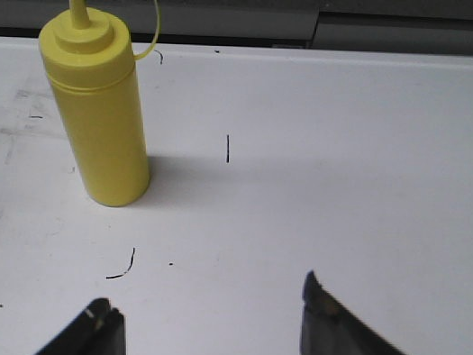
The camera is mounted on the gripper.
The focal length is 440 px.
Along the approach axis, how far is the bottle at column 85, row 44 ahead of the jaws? 201 millimetres
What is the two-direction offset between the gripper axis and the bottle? Left by 78 millimetres, up by 67 millimetres
